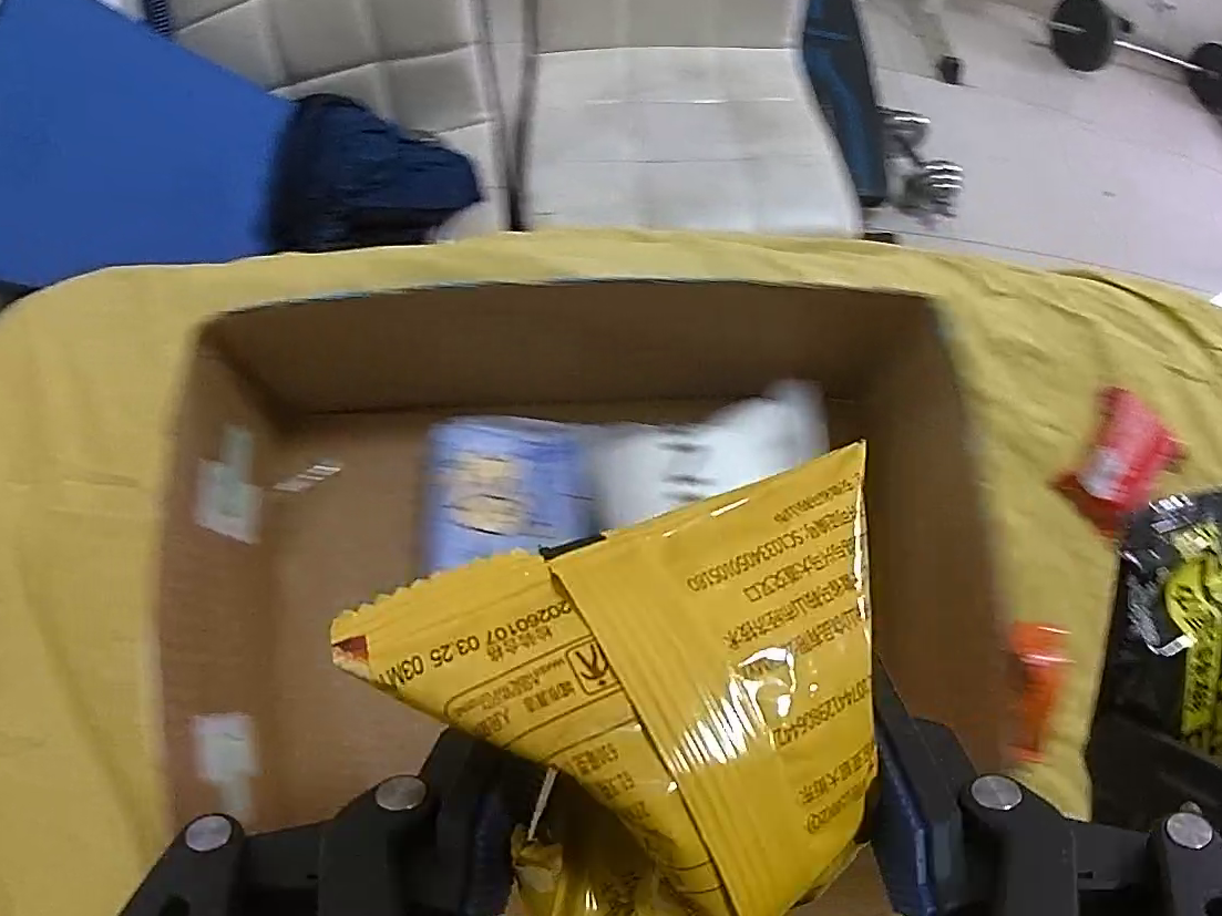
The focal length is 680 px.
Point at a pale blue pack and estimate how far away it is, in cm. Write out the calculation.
Location: (501, 496)
Endpoints: (425, 501), (589, 467)
Size in pixels = sqrt((589 - 425)**2 + (501 - 467)**2) = 167 px
Actual size ~ 7.9 cm
Distance = focal length * actual size / size in pixels = 680 * 7.9 / 167 = 32.2 cm
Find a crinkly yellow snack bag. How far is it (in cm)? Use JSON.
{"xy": [678, 707], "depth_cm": 7.4}
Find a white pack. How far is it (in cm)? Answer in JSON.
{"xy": [722, 452], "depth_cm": 29.6}
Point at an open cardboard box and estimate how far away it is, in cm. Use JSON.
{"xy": [246, 507], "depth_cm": 27.9}
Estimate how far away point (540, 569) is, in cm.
7.7
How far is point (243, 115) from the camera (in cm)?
54.3
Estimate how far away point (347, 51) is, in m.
0.622
